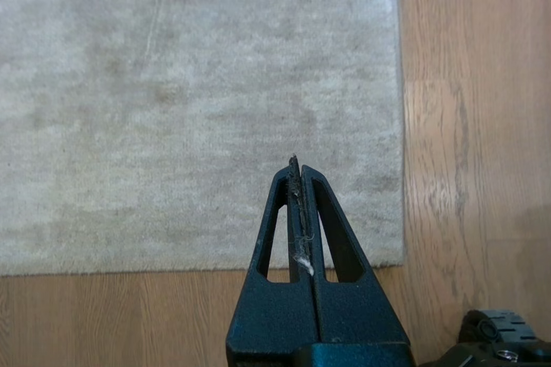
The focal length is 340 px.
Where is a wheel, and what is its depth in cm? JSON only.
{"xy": [491, 326], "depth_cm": 51.9}
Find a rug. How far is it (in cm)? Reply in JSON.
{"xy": [127, 111], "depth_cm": 65.2}
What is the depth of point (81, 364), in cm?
63.3
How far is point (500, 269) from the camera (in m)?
0.614
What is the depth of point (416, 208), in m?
0.626
